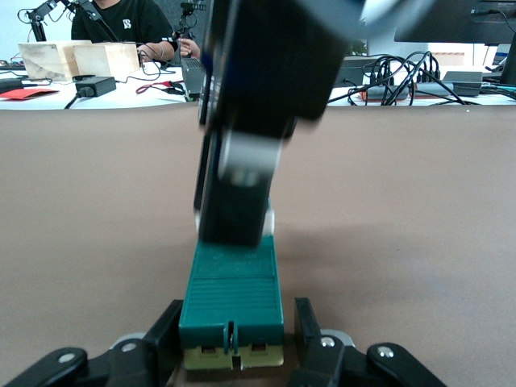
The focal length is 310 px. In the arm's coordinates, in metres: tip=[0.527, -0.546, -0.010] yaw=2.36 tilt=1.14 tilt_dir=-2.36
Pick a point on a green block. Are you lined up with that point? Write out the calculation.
Green block: at (232, 294)
Spot straight below the gripper: (240, 315)
Gap right in the image ≈ -0.001 m
Gap up in the image ≈ -0.016 m, after correcting for the viewing angle (in raw pixels, the point is above the landing spot)
Image right, in the arm's axes = (cos(yaw), sin(yaw)) = (cos(2.36), sin(2.36)) = (-0.710, 0.704)
Image up, in the arm's axes = (-sin(yaw), cos(yaw)) = (-0.704, -0.710)
Move = gap right × image right + gap up × image up = -0.001 × (-0.710, 0.704) + (-0.016) × (-0.704, -0.710) = (0.012, 0.011) m
New position = tip + move = (0.527, -0.546) + (0.012, 0.011) = (0.539, -0.535) m
Distance to move = √(0.012² + 0.011²) = 0.016 m
Lined up (within 0.02 m)? 0.016 < 0.02, so yes
